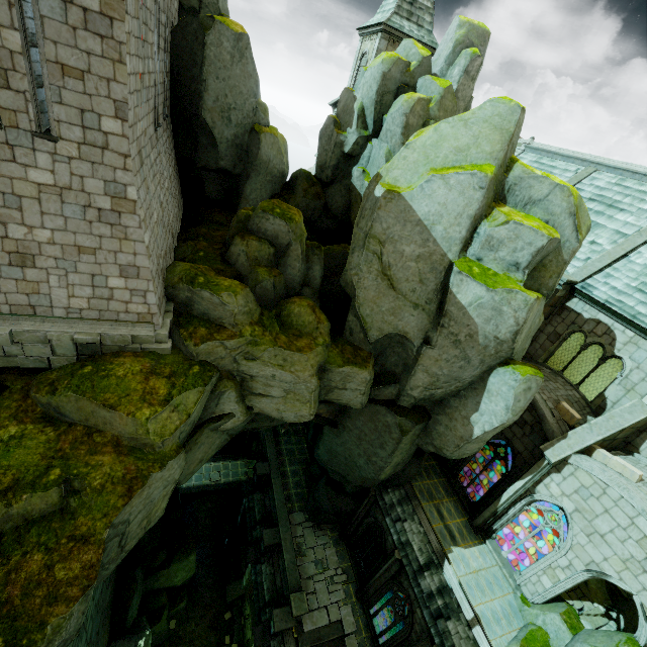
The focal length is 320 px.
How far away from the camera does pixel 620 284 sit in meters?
15.3

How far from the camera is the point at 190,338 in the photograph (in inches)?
411

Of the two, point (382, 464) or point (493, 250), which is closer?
point (493, 250)

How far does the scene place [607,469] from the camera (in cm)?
1205

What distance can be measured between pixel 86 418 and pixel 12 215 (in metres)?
5.21

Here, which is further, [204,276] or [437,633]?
[437,633]

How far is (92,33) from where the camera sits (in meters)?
6.58

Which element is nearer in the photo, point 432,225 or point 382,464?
point 432,225

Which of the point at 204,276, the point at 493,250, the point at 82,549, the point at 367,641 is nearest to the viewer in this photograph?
the point at 82,549

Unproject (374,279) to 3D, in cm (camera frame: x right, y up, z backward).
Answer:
(194, 167, -1227)

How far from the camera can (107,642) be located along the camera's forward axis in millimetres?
16062

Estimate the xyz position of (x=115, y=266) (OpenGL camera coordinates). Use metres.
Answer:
(-5.73, 1.58, -8.93)

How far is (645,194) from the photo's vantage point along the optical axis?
17.2 meters

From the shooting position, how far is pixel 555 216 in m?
10.9

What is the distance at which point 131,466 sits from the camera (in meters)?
7.94

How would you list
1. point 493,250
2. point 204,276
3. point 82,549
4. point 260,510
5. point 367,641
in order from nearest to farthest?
point 82,549
point 493,250
point 204,276
point 367,641
point 260,510

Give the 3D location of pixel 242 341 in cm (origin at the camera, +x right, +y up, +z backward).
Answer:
(-278, -60, -1103)

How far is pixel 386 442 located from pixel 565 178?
20493mm

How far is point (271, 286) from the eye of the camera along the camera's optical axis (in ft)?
41.6

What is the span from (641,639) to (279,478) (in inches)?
722

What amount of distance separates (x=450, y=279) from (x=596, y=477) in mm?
9535

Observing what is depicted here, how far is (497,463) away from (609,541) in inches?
806

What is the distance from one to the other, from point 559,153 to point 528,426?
62.3ft
